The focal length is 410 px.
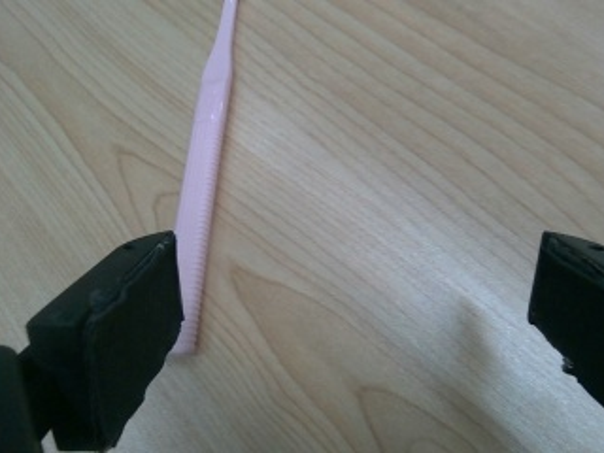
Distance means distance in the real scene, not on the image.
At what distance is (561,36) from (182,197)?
0.528ft

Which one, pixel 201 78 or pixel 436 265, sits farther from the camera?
pixel 201 78

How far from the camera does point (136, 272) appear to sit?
76mm

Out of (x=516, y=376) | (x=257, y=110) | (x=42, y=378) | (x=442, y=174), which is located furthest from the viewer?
(x=257, y=110)

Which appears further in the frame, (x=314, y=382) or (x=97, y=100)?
(x=97, y=100)

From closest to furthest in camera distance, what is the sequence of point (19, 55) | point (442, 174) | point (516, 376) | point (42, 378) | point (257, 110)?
1. point (42, 378)
2. point (516, 376)
3. point (442, 174)
4. point (257, 110)
5. point (19, 55)

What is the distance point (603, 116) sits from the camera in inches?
5.70

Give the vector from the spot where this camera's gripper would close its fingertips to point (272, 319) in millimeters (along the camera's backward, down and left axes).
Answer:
(-24, 24, 23)

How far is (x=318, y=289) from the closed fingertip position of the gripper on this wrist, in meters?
0.030

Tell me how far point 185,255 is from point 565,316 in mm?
114

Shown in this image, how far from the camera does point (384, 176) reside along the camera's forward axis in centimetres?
14.8

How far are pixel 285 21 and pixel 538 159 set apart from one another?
119mm

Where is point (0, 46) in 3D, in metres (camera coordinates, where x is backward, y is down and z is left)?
(-0.198, -0.085, 0.142)

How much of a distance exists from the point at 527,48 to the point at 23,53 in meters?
0.222

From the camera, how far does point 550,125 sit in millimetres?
146

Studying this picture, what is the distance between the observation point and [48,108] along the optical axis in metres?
0.181

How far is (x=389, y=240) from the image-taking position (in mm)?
140

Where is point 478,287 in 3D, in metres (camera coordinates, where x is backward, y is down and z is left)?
(-0.130, 0.020, -0.057)

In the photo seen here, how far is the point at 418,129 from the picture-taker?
0.153 m

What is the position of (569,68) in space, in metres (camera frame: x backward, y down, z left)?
(-0.153, -0.061, -0.103)

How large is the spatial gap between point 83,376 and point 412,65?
0.507 feet

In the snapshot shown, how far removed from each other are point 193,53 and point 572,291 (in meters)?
0.169

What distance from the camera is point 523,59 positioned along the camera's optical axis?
157 millimetres

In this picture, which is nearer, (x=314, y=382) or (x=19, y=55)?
(x=314, y=382)

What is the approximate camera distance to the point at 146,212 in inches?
6.14

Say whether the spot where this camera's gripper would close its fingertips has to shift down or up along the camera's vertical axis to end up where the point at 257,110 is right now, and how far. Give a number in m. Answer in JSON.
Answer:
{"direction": "up", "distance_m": 0.053}

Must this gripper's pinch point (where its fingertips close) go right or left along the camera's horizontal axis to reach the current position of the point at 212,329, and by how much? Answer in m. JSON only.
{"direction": "left", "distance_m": 0.043}
